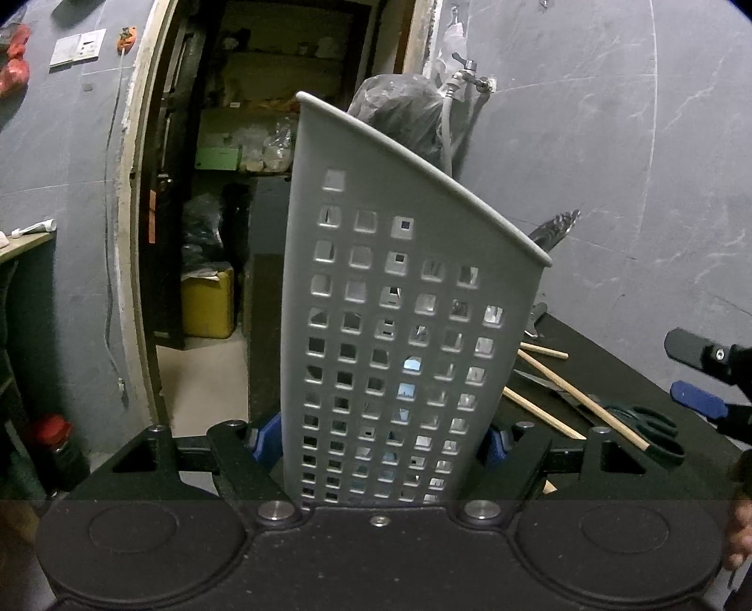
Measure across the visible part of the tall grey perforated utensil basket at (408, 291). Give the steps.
True size ≈ 7.2 cm
Edge pixels: (283, 295), (527, 315)
Size in pixels = √((527 − 283)² + (315 − 295)²) = 245 px
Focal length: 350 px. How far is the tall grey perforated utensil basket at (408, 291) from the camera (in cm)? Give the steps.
Distance from the camera = focal length × true size ÷ size in pixels = 350 × 7.2 ÷ 245 = 10.3 cm
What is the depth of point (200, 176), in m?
1.676
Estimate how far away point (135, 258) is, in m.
0.757
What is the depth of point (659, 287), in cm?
36.9
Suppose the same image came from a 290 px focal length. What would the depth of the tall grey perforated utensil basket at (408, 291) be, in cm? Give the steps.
Distance from the camera = focal length × true size ÷ size in pixels = 290 × 7.2 ÷ 245 = 8.5 cm
